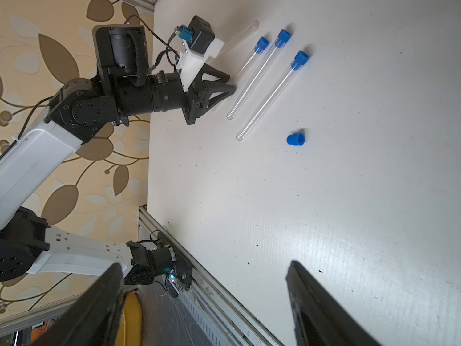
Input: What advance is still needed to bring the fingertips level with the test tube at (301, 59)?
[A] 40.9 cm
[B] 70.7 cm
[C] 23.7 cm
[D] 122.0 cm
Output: [C]
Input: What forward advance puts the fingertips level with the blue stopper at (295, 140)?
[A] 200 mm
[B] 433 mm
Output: [A]
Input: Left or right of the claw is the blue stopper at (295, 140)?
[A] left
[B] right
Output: [B]
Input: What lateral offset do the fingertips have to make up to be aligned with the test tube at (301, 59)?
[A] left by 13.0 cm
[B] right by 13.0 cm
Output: [B]
